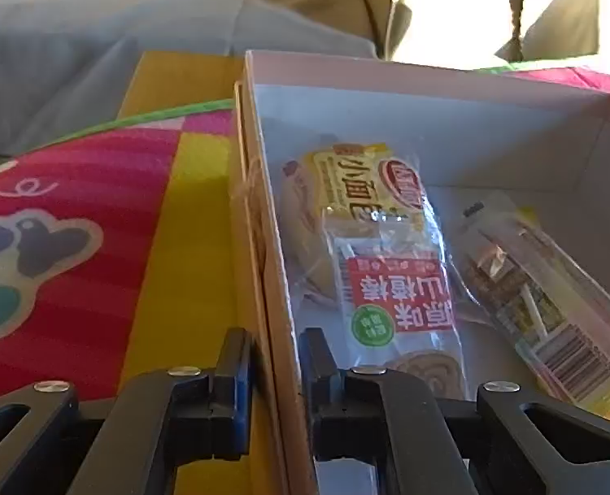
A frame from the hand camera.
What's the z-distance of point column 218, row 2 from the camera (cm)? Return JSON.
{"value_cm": 68.6}
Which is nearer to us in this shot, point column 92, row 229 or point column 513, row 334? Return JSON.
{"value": "point column 513, row 334"}
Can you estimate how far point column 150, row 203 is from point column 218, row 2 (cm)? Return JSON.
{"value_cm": 50.8}
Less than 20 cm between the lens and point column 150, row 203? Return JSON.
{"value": false}
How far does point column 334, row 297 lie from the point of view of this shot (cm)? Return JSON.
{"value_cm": 19.9}
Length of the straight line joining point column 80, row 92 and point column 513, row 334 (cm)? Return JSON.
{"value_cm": 61.4}
